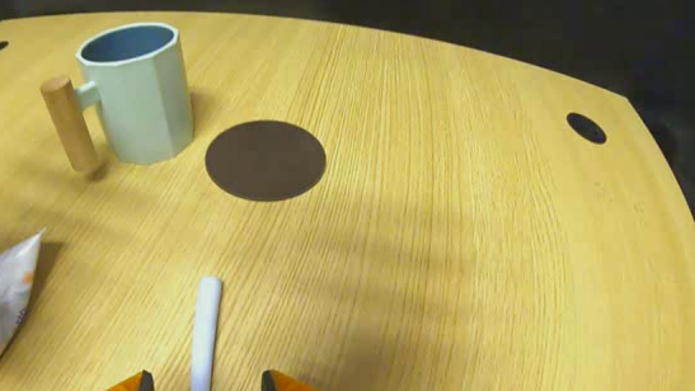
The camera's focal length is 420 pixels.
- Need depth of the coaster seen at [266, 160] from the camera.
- 0.287 m.
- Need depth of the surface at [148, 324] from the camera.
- 0.186 m.
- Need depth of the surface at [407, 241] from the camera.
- 0.257 m.
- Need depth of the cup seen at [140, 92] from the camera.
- 0.221 m.
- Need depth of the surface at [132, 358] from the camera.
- 0.171 m.
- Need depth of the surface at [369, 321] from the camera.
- 0.213 m.
